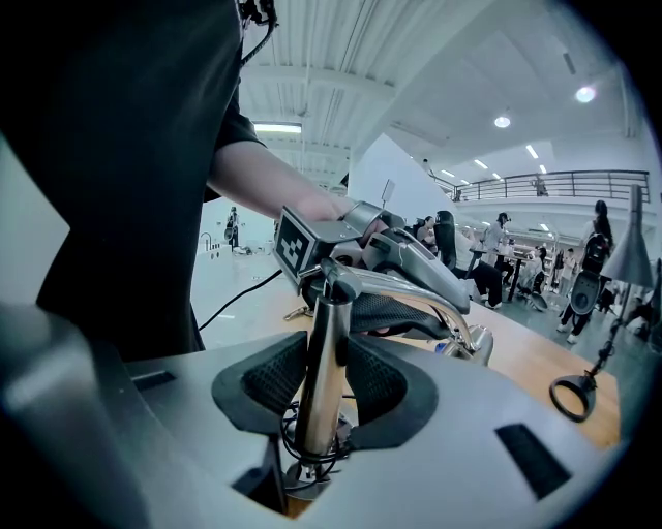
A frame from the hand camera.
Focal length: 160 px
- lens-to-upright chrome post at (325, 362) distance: 9cm
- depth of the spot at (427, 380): 5cm
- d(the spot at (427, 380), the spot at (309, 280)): 11cm
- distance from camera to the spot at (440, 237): 176cm
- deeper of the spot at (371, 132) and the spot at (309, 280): the spot at (371, 132)
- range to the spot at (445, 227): 167cm
